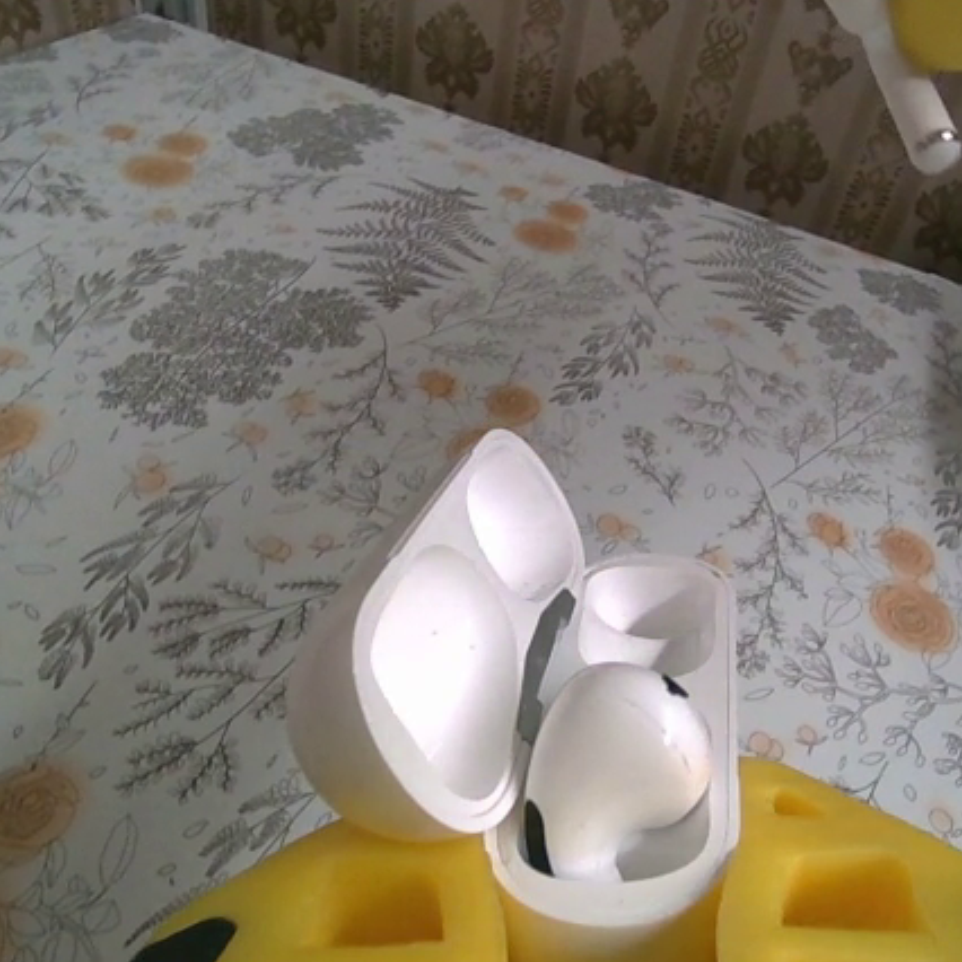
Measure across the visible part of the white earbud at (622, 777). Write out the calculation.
Real span ≈ 1.4 cm
Edge pixels: (535, 753), (697, 799)
Span in pixels = √((697 − 535)² + (799 − 753)²) = 168 px
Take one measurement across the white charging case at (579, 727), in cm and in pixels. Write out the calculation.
Real span ≈ 3.9 cm
Edge pixels: (350, 573), (736, 833)
Span in pixels = √((736 − 350)² + (833 − 573)²) = 465 px
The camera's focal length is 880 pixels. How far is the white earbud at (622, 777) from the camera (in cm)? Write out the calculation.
Depth = focal length × real span / span in pixels = 880 × 1.4 / 168 = 7.3 cm
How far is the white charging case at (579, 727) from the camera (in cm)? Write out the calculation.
Depth = focal length × real span / span in pixels = 880 × 3.9 / 465 = 7.4 cm
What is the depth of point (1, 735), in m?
0.272
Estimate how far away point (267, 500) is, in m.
0.361
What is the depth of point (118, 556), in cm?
32.8
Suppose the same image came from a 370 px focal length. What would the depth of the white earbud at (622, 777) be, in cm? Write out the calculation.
Depth = focal length × real span / span in pixels = 370 × 1.4 / 168 = 3.1 cm
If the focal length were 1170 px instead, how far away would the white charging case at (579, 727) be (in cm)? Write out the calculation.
Depth = focal length × real span / span in pixels = 1170 × 3.9 / 465 = 9.8 cm
